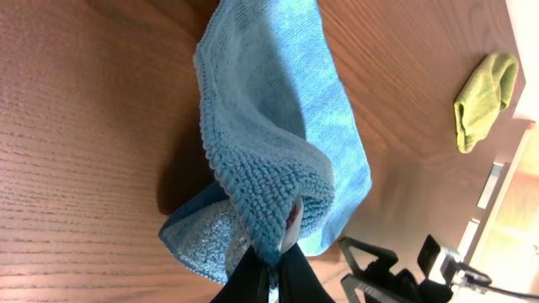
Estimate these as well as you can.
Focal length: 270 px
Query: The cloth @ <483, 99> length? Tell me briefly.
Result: Roughly 0.172 m at its longest.
